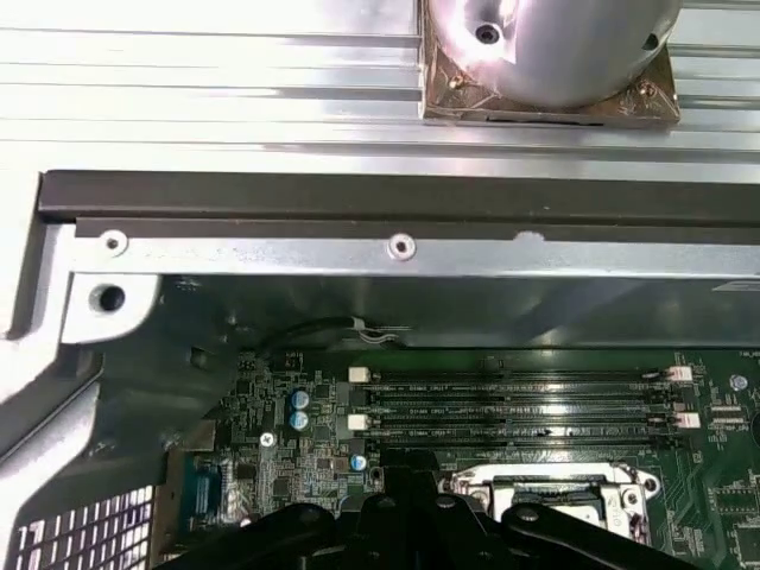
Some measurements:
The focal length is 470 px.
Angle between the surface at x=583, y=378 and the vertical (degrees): 87
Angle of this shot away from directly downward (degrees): 20
